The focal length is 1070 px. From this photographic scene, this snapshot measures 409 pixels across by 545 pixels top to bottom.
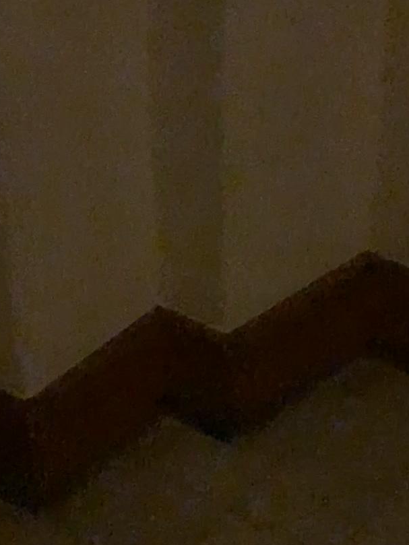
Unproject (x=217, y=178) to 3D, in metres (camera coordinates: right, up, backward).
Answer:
(0.02, 0.15, -1.76)

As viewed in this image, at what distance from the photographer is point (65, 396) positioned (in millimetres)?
1835

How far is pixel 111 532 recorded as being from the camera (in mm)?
1803

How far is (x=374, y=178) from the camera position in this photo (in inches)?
80.1

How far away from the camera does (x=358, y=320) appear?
217 cm

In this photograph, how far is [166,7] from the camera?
1.66 m

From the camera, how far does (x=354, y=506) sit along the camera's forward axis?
184cm

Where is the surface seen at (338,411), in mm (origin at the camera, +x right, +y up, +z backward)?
(259, -268, -2055)

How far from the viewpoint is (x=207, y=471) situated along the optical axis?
192 cm

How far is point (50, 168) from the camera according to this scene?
163 cm

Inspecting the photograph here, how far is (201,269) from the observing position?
1.86m
